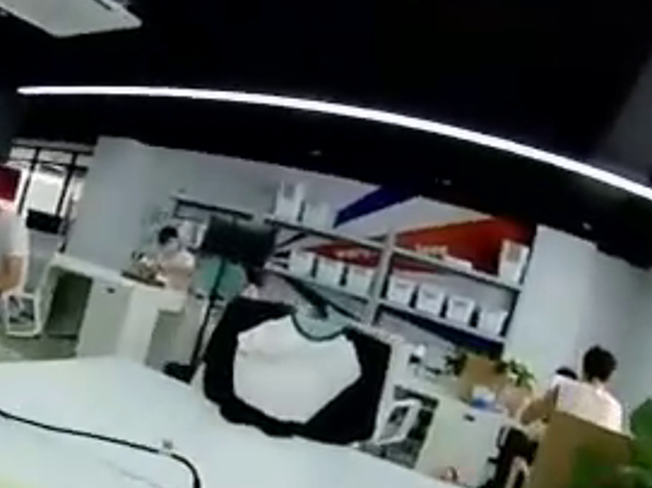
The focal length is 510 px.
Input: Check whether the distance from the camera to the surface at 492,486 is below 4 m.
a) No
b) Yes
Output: b) Yes
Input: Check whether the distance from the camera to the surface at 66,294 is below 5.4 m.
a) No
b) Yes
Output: b) Yes
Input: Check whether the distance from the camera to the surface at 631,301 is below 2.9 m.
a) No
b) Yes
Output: a) No
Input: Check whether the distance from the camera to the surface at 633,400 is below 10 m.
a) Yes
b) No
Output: a) Yes
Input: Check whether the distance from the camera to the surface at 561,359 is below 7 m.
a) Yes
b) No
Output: a) Yes
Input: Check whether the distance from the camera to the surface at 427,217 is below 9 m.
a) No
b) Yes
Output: b) Yes
